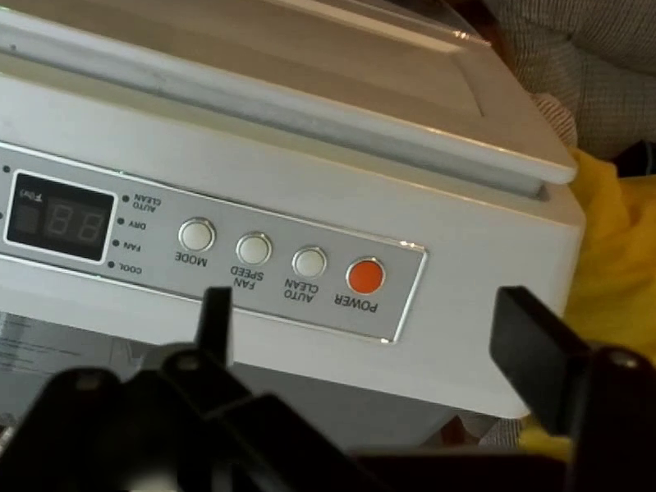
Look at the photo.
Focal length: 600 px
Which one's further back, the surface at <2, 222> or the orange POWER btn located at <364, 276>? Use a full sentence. Comparing the orange POWER btn located at <364, 276> and the surface at <2, 222>, the more distant object is the orange POWER btn located at <364, 276>.
